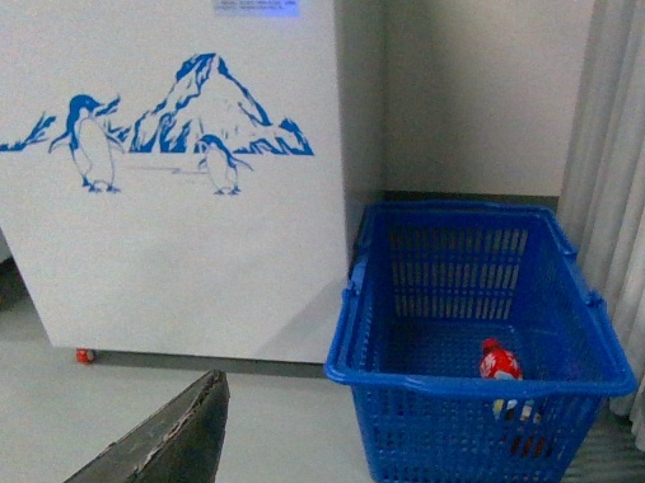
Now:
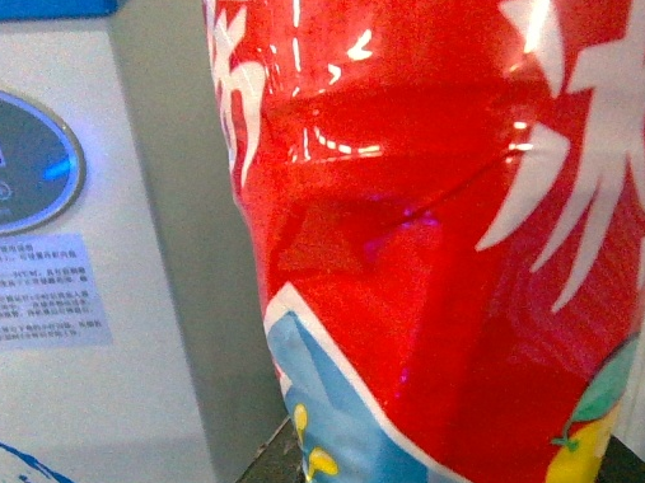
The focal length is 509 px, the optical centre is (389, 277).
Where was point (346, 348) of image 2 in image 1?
out of view
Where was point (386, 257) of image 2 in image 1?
out of view
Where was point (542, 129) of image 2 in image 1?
out of view
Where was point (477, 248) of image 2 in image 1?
out of view
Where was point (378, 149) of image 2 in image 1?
out of view
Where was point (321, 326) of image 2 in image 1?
out of view
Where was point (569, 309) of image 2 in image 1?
out of view
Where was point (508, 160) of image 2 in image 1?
out of view
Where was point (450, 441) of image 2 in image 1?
out of view
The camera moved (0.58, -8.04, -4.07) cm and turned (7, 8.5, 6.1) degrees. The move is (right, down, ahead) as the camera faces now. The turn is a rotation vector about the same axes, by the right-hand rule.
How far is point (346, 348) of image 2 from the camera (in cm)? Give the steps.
In image 1: out of view, so can't triangulate
Estimated depth ≈ 6.1 cm
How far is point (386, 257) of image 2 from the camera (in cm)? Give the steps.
In image 1: out of view, so can't triangulate
Estimated depth ≈ 6.0 cm
